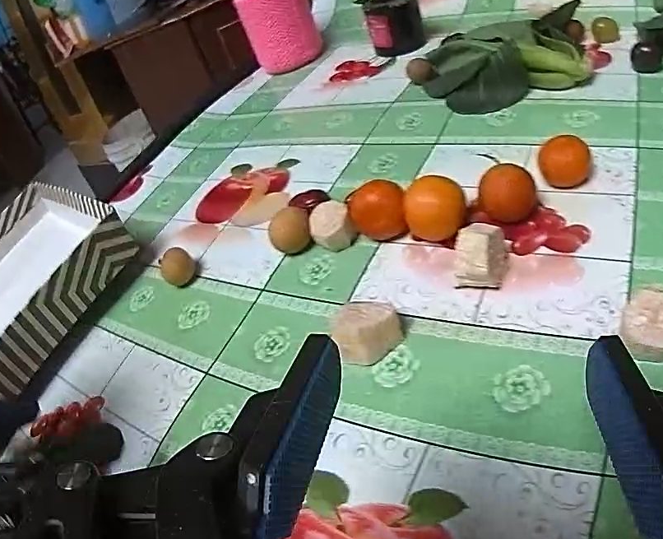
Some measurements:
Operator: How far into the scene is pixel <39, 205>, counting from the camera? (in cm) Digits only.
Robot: 44.3
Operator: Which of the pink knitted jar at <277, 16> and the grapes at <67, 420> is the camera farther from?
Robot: pink knitted jar
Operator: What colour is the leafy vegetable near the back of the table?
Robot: The leafy vegetable is green.
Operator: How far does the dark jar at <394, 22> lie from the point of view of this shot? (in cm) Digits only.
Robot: 45.4
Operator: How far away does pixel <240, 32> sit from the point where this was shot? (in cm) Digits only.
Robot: 145.4
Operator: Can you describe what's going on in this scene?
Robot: A gripper reaches over a table covered with a checked cloth printed with fruit and flowers. Several round fruits, pale chunky pieces and some leafy greens are spread across it. A striped box sits at the left, and wooden furniture is visible in the background.
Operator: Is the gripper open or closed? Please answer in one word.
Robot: Open
